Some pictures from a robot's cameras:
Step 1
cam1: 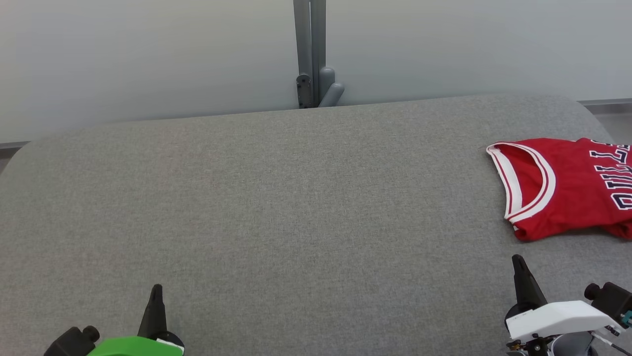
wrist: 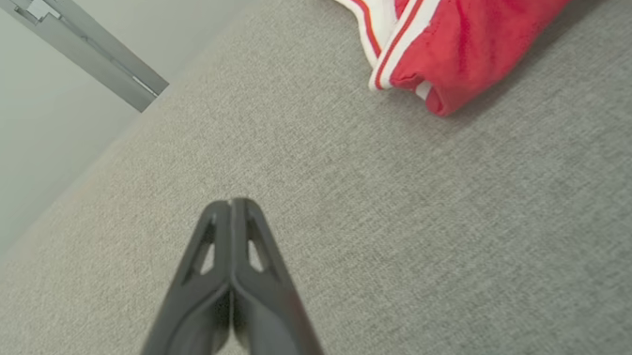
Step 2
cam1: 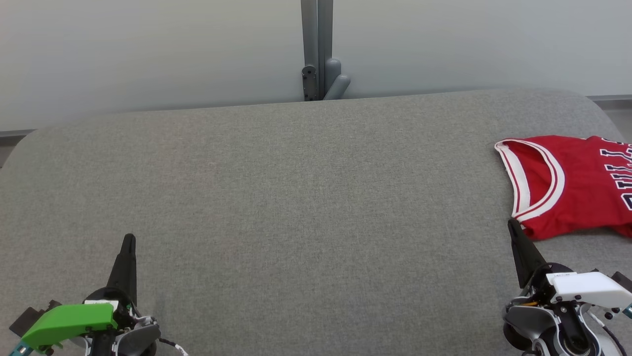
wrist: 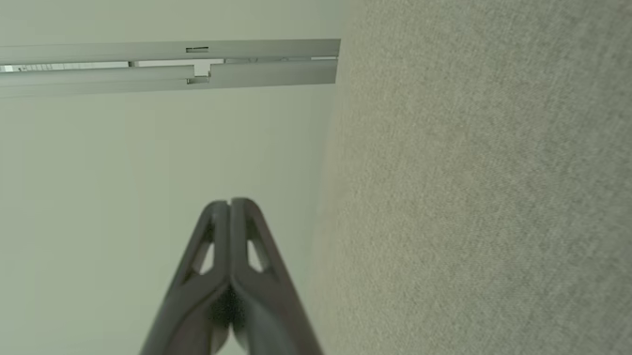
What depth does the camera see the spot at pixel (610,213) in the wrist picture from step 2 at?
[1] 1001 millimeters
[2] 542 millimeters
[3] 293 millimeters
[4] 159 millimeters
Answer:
4
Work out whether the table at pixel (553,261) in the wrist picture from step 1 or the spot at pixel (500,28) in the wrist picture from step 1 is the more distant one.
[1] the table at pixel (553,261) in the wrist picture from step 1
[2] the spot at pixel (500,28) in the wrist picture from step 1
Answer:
2
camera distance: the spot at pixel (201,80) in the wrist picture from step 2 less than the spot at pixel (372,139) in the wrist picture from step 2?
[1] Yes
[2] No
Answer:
2
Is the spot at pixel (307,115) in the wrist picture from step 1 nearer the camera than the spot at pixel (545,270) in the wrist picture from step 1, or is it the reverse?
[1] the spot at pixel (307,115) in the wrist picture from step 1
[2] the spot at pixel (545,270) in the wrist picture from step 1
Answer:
2
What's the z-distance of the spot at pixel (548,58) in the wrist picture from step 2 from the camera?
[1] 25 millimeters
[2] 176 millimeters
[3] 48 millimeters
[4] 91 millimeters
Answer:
2
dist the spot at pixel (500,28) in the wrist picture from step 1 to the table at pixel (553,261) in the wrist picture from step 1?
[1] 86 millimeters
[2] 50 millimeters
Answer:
1
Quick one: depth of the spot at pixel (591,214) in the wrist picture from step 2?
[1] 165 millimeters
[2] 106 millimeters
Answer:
1
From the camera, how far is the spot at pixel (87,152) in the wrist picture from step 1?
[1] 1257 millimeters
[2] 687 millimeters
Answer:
2
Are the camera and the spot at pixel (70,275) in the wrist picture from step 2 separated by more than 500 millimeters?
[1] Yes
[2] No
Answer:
1
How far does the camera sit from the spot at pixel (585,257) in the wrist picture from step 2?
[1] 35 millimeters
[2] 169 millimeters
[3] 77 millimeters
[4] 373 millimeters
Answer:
2
